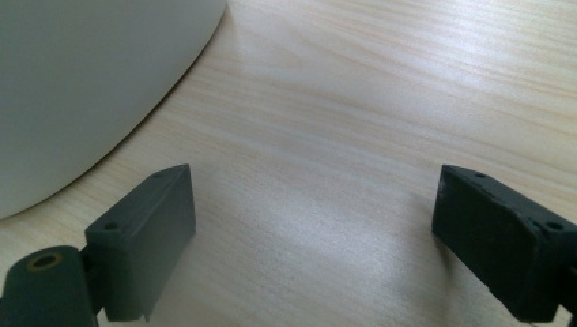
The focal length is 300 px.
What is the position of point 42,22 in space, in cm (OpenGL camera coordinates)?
(-8.3, 4.7, -9.9)

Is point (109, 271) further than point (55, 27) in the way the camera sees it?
No

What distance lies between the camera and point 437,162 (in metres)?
0.13

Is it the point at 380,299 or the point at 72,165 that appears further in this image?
the point at 72,165

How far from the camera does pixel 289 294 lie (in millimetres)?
111

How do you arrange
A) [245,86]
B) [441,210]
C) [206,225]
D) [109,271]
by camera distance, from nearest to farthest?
[109,271] < [441,210] < [206,225] < [245,86]

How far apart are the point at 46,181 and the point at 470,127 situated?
0.20 metres

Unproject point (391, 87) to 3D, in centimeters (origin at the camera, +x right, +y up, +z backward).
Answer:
(5.3, 3.9, -15.2)

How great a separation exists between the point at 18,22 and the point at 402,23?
176mm

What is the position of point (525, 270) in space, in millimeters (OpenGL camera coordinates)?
(51, -23, -63)

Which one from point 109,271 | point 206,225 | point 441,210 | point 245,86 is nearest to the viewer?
point 109,271

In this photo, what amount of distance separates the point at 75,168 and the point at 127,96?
0.04 metres

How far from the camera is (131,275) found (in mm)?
65

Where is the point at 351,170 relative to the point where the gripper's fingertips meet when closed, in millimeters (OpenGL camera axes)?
(20, 3, -20)

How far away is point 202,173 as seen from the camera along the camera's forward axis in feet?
0.45

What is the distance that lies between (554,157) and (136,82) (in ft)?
0.64

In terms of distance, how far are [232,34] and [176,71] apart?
0.04 m

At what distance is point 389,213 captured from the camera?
0.12 meters

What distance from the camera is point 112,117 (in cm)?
13.8

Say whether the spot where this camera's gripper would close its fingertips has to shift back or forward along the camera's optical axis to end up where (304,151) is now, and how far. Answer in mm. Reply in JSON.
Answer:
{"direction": "forward", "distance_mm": 26}

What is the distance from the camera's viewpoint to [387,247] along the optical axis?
117mm

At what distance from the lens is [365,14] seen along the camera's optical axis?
17.8 cm

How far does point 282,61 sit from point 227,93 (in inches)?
1.39

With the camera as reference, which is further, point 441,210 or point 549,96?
point 549,96

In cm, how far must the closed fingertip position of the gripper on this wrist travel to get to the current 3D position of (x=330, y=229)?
2.4

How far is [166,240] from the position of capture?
0.265 ft

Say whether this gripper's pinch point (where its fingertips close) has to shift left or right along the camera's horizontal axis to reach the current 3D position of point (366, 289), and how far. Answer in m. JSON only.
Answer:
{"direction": "right", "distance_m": 0.021}
